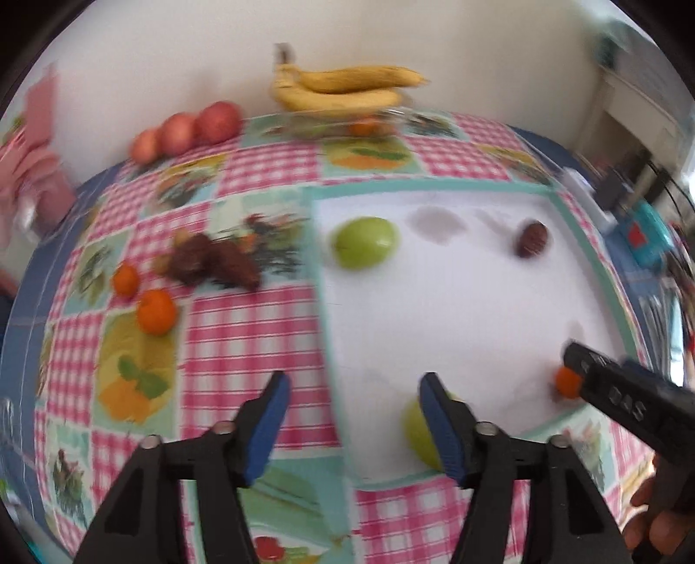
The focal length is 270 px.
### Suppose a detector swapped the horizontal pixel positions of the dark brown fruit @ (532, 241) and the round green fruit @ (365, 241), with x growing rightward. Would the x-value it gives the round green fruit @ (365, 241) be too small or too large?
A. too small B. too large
B.

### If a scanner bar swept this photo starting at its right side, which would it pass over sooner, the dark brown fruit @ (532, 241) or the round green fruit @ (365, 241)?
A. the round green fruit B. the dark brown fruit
B.

